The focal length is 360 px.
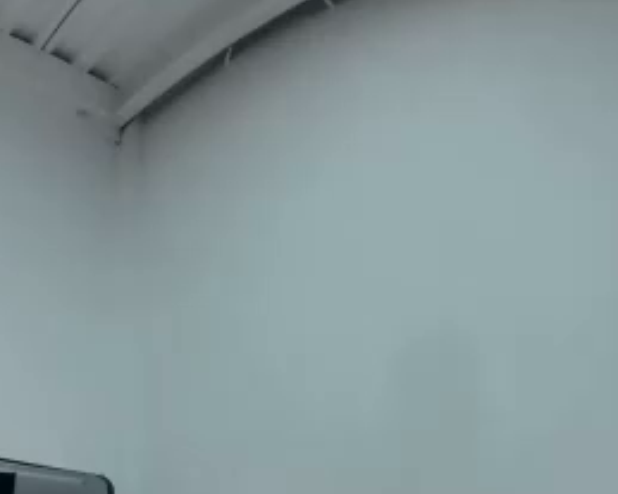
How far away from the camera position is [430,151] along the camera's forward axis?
1.14 meters

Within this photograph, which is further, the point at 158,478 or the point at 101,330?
the point at 101,330

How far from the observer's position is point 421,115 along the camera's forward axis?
1193 millimetres

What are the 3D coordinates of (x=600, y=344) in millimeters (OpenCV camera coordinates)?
(721, 196, 737)

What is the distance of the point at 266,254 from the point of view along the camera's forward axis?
4.451 ft

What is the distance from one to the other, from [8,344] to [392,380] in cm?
157.7

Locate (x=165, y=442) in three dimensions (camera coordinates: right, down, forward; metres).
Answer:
(-0.635, 0.831, 1.339)

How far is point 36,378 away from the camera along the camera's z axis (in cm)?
128.6

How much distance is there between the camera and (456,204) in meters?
1.04

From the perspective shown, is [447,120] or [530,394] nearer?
[530,394]

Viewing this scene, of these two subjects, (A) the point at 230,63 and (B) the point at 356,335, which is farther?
(A) the point at 230,63

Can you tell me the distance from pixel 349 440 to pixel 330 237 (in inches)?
26.11

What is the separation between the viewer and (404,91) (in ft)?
4.12

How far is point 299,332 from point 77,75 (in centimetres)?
198.3

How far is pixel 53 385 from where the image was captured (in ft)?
4.39

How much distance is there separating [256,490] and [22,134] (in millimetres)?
1983

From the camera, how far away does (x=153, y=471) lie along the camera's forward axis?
132.8 centimetres

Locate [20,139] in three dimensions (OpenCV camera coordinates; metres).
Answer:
(-1.399, -0.617, 1.539)

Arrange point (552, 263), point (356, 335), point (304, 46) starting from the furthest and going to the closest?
point (304, 46)
point (356, 335)
point (552, 263)

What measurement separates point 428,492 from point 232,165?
1452 mm

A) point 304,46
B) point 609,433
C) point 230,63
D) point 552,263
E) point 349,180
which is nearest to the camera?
point 609,433

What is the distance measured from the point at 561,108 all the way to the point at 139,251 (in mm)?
1874

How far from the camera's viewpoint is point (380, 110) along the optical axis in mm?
1283
